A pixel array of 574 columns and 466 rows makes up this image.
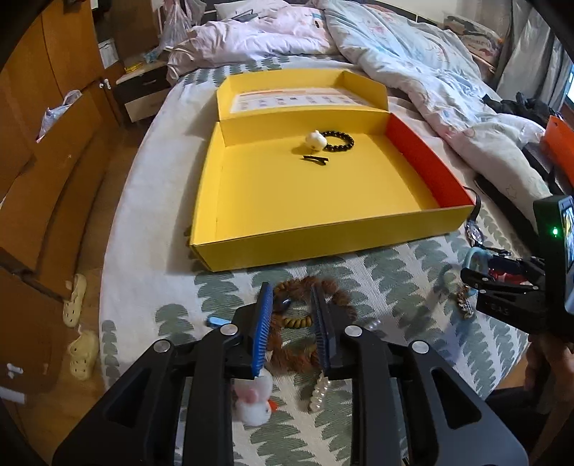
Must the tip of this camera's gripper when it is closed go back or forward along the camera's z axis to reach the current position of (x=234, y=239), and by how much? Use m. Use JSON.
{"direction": "forward", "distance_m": 0.062}

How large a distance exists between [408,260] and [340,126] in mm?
274

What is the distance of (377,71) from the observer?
0.54m

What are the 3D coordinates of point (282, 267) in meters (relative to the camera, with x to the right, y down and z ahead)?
(-0.007, 0.038, 0.249)

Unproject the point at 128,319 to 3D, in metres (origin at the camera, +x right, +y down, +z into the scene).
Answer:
(-0.198, 0.106, 0.207)

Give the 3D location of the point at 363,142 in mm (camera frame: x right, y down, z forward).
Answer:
(139, -168, 368)

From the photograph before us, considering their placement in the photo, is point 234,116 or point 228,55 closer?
point 234,116

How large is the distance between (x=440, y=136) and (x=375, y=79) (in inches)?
13.32

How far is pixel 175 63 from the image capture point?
2.117 ft

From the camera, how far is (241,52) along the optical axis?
61.3cm

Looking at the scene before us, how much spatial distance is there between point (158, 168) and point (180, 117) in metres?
0.19

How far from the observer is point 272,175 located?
1.040ft

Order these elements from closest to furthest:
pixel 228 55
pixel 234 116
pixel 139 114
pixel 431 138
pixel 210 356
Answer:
pixel 210 356
pixel 234 116
pixel 431 138
pixel 228 55
pixel 139 114

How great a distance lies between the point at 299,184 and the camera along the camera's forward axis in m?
0.30

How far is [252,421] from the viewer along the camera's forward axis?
126 mm

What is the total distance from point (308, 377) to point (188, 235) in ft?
0.71

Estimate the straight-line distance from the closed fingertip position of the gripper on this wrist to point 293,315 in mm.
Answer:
104

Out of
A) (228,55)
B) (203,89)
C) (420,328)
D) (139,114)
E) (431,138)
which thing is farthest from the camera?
(139,114)

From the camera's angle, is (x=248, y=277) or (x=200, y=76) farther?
(x=200, y=76)

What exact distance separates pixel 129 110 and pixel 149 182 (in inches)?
54.76

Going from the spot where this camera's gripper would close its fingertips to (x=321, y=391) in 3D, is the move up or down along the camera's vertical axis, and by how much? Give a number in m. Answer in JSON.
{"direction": "down", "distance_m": 0.113}

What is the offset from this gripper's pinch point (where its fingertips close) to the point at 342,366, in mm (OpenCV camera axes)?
(18, 8, -69)

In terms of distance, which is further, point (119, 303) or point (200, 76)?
point (200, 76)

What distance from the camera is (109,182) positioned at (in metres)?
0.93

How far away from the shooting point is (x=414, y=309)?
214 mm

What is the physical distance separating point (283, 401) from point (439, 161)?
0.36m

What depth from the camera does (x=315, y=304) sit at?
0.307 ft
